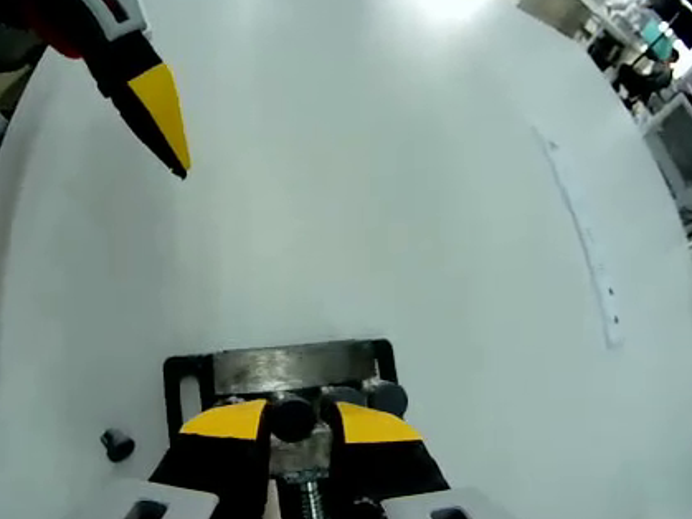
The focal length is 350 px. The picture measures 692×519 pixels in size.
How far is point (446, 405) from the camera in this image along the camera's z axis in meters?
0.225

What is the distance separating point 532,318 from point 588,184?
0.874 feet

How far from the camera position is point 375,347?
21.6 cm

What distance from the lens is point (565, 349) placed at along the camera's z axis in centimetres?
28.1

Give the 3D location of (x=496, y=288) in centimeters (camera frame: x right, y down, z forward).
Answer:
(12.6, 2.5, 27.3)

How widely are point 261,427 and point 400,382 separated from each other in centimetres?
15.1

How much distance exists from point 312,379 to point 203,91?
237 mm

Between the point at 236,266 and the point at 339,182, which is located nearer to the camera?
the point at 236,266

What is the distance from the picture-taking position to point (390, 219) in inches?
10.28

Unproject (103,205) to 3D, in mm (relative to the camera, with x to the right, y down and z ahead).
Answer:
(-160, -34, 191)

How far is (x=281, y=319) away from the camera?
0.684 feet

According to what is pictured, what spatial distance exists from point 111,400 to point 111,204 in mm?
128

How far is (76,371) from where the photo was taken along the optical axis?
0.154 m

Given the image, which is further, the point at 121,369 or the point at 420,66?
the point at 420,66

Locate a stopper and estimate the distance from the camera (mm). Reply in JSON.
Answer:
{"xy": [289, 417], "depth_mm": 134}

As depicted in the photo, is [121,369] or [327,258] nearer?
[121,369]

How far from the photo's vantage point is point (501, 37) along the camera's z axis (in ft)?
1.621

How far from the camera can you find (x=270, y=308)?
209mm
